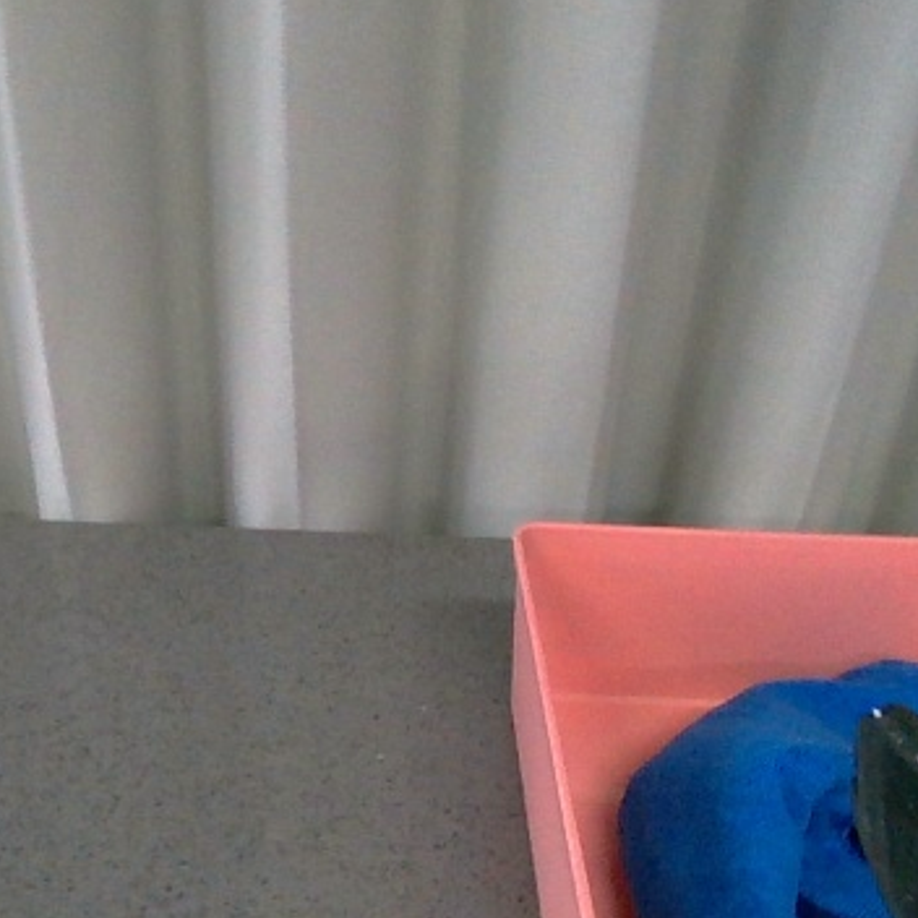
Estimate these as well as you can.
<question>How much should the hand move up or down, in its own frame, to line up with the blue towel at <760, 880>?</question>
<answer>Down: 222 mm.</answer>
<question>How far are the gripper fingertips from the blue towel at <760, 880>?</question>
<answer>312 mm.</answer>
